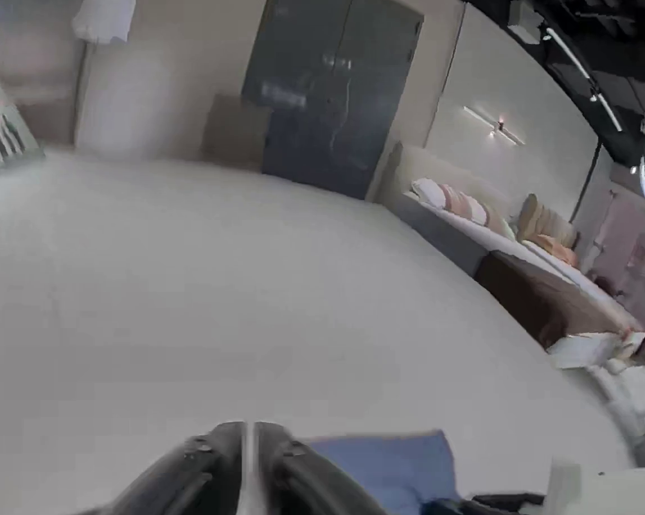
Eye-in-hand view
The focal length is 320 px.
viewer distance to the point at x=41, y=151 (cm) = 73
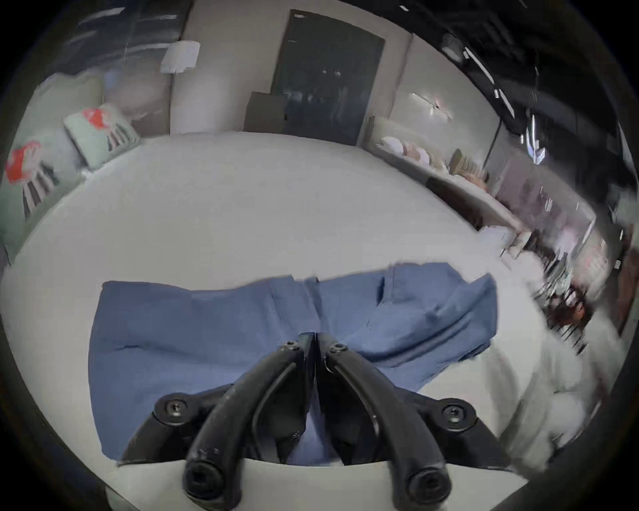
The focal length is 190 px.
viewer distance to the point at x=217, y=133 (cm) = 84
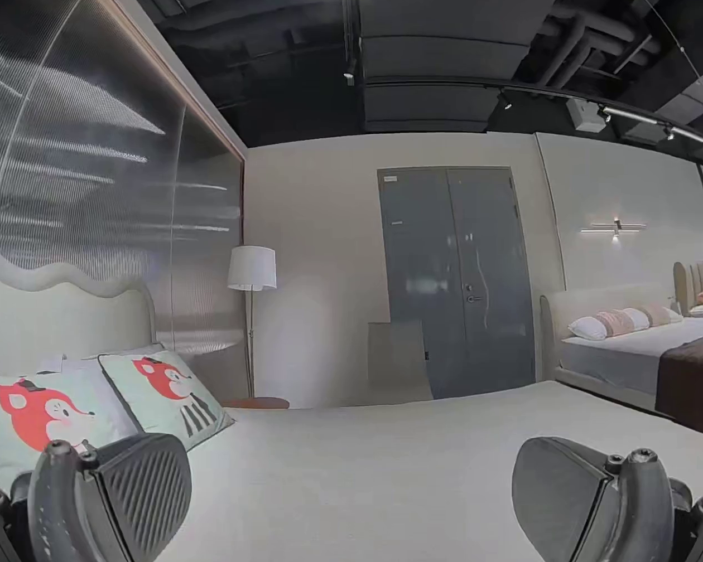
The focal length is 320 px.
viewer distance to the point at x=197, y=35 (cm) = 223
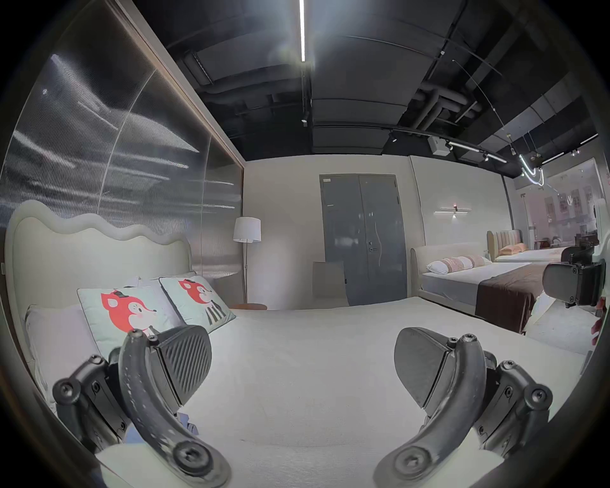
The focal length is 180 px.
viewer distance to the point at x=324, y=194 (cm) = 301
